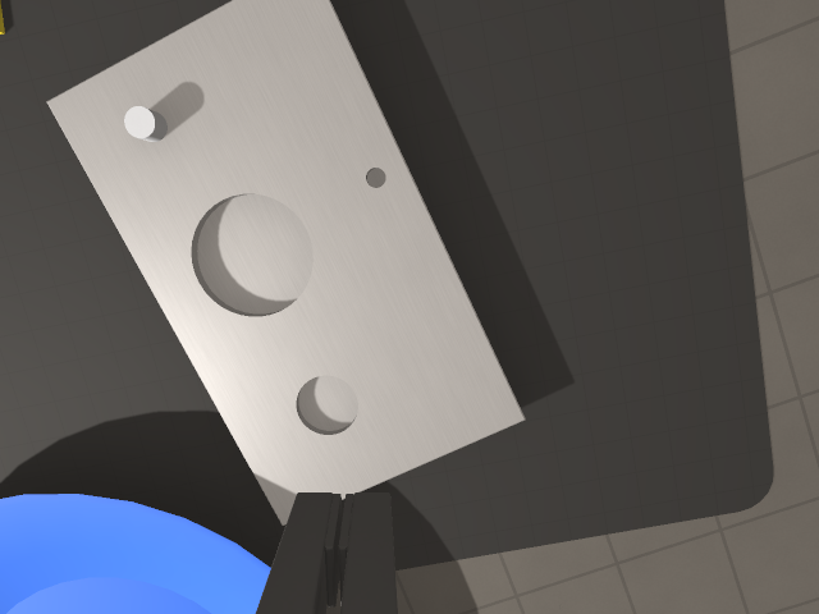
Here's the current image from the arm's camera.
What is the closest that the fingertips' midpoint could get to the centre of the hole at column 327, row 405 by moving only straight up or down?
0.020m
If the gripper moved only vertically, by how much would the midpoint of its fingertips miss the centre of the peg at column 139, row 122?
0.117m
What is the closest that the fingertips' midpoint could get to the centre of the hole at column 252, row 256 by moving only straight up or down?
0.064m
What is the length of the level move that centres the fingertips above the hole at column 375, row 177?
0.073m
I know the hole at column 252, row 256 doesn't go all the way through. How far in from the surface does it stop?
0.005m
